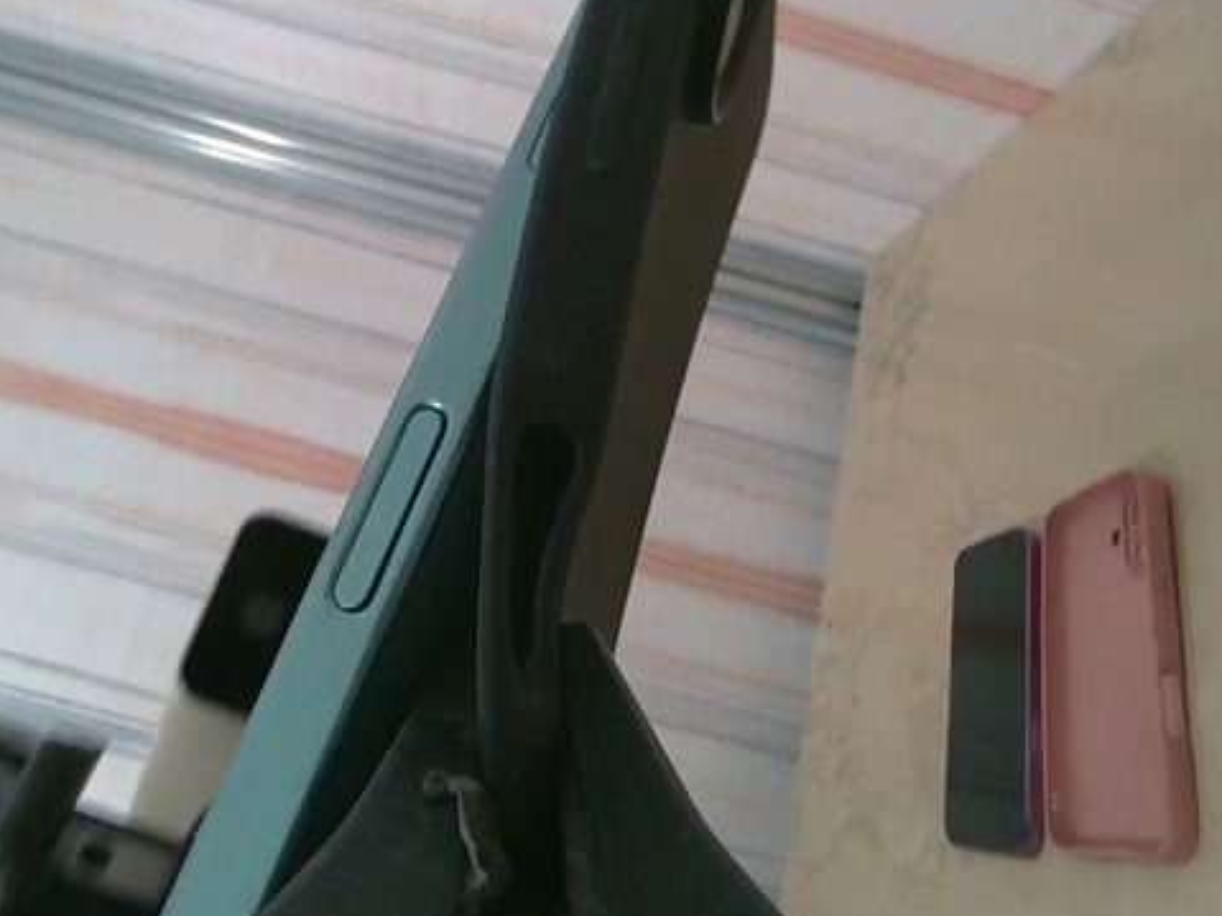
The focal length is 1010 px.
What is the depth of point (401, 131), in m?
0.830
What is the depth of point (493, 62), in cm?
71.4
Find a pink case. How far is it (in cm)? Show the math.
Pixel: (1118, 751)
Edges: (1106, 481), (1124, 858)
Size in the image = sqrt((1124 - 1106)**2 + (858 - 481)**2) = 377 px
True size ~ 15.0 cm
Distance = focal length * true size / size in the image = 1010 * 15.0 / 377 = 40.2 cm
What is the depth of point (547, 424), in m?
0.077
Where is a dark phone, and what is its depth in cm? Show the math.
Pixel: (993, 736)
Edges: (993, 537), (993, 850)
Size in the image = 850 - 537 = 313 px
True size ~ 14.5 cm
Distance = focal length * true size / size in the image = 1010 * 14.5 / 313 = 46.8 cm
